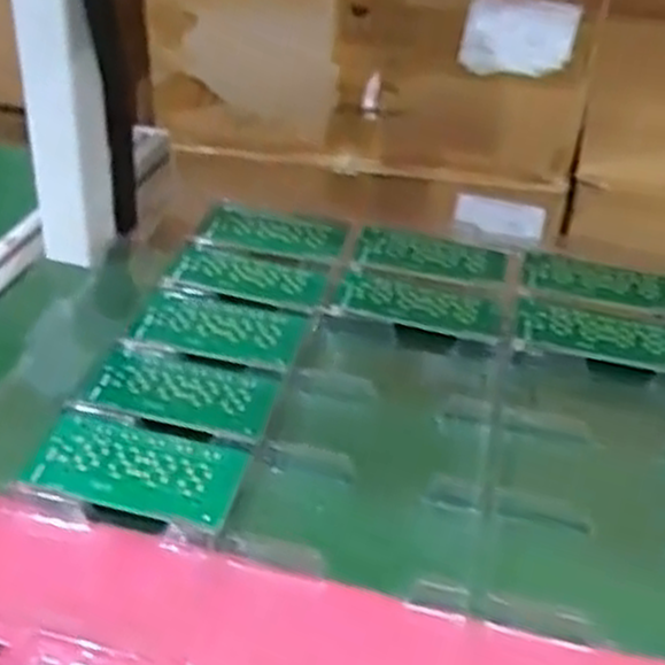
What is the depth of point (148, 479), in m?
0.48
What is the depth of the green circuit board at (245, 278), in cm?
65.3
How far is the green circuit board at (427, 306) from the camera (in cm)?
62.5
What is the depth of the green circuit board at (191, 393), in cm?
54.1
